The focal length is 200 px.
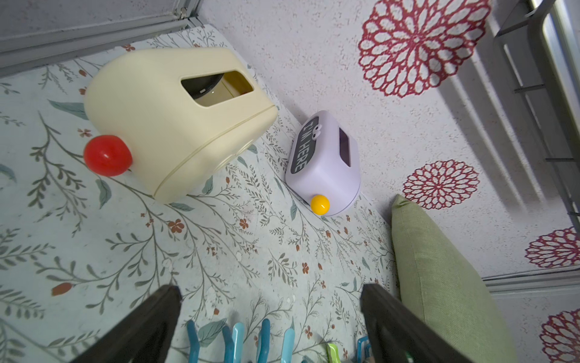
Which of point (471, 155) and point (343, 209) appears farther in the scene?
point (471, 155)

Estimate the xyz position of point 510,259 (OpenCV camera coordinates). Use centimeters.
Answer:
(70.7, 22.3, 61.0)

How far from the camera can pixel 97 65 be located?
23.1 cm

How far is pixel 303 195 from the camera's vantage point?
0.344m

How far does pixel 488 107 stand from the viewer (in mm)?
416

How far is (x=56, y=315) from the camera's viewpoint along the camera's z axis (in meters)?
0.141

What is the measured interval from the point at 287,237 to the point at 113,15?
420 mm

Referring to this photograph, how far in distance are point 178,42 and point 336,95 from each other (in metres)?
0.344

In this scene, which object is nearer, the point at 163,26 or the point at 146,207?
the point at 146,207

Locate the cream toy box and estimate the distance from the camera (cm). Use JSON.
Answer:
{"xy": [176, 119], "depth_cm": 15.6}

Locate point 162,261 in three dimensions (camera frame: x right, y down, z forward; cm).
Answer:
(-10.9, 7.3, 19.6)

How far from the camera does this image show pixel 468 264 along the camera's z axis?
0.520 metres

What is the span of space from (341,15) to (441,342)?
494mm

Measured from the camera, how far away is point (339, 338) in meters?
0.303

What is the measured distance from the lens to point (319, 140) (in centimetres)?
34.2

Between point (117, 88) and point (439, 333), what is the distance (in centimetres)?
56.8

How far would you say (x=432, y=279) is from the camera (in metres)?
0.434

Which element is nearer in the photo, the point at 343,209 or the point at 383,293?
the point at 383,293
